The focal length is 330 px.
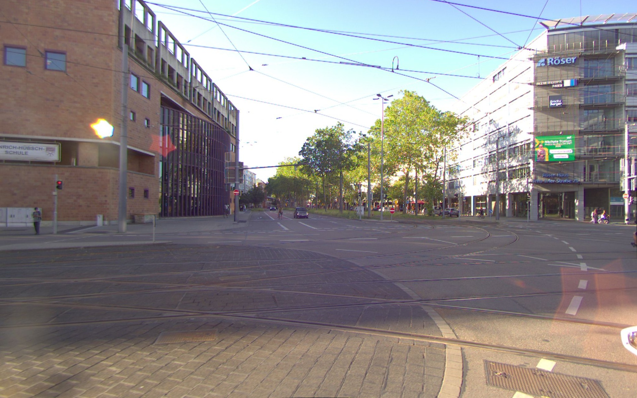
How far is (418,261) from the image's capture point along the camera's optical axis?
899 centimetres

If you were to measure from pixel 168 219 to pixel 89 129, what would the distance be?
9.49 meters

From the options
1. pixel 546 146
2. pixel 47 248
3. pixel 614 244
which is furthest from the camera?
pixel 546 146

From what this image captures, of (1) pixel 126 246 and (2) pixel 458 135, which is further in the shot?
(2) pixel 458 135

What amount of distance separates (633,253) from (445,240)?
6014mm

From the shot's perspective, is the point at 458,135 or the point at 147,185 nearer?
the point at 147,185

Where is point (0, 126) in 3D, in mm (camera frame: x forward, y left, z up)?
(24216, 23758, 5334)

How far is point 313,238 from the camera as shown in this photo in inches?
563

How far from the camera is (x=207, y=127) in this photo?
135ft

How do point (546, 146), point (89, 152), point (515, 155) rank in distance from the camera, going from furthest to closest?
point (515, 155)
point (546, 146)
point (89, 152)

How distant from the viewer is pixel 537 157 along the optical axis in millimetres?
43886

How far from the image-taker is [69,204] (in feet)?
83.4

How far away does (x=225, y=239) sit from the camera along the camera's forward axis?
13801 millimetres

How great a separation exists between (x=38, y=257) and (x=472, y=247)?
543 inches

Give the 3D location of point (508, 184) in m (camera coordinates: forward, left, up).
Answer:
(50.45, -29.02, 2.50)

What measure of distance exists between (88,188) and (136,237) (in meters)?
15.3

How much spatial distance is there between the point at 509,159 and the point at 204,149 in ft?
146

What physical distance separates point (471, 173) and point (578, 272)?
60.5 meters

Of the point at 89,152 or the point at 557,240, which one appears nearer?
the point at 557,240

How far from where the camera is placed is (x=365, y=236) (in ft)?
52.3

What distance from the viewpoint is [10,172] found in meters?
24.4

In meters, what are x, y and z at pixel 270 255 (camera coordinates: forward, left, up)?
(9.61, 1.50, -1.52)

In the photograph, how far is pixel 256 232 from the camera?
60.3 feet
